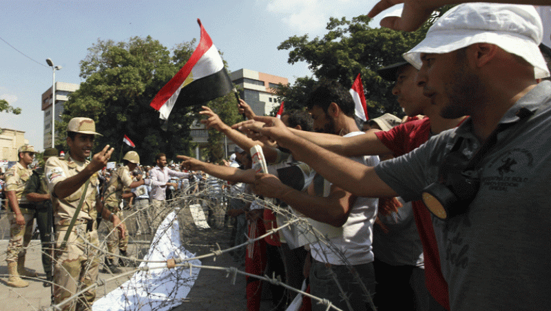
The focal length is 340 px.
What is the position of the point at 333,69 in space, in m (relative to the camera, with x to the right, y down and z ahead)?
(3.54, -5.25, 21.16)

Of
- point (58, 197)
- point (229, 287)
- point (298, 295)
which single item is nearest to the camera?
point (298, 295)

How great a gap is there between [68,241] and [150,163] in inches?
1038

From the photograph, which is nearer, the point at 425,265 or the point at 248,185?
the point at 425,265

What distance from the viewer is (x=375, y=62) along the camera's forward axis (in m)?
22.2

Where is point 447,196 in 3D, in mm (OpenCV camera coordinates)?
(517, 124, 1035)

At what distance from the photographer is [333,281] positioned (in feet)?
6.48

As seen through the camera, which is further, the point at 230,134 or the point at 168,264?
the point at 230,134

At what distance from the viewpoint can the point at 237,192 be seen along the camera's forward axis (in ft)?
8.08

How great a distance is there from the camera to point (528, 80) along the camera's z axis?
1109 millimetres

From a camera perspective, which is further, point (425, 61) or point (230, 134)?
point (230, 134)

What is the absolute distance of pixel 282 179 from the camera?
2.40m

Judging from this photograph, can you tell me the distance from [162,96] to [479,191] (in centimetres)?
379

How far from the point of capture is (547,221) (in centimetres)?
88

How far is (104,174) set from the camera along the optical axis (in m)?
13.6

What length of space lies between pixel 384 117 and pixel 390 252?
1.95m

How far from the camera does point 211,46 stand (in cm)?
420

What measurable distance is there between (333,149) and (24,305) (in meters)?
4.64

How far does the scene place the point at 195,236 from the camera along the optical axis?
275 centimetres

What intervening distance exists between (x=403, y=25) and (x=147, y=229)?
2.59 m

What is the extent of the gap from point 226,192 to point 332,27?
2299cm

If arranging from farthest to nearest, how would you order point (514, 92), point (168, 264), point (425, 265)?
point (425, 265) > point (168, 264) > point (514, 92)

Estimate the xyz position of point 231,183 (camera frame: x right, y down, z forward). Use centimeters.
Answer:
(-43, 27, 334)
